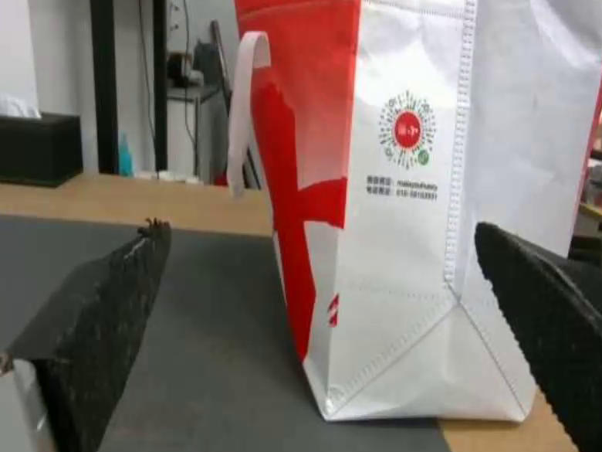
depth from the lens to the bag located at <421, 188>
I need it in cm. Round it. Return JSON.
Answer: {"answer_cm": 30}
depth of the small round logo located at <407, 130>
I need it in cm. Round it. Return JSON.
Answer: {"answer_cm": 30}
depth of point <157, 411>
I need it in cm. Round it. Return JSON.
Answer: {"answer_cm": 32}
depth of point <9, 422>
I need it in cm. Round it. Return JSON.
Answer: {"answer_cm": 6}
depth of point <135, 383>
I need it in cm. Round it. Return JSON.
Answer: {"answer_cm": 34}
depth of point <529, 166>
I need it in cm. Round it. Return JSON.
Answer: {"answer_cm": 30}
